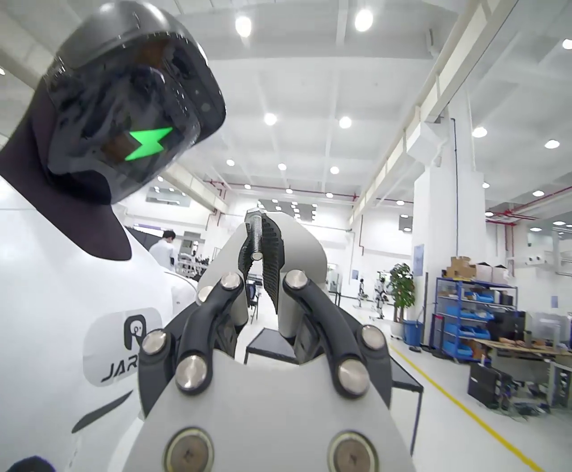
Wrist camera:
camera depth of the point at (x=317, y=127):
5.5m
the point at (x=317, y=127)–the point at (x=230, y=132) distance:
2.5m
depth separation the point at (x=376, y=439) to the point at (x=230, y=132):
6.1m
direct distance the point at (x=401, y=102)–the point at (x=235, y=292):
5.9m
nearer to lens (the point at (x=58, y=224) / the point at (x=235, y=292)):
the point at (x=235, y=292)
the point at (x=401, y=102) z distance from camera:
4.5m
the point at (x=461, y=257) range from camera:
4.9m
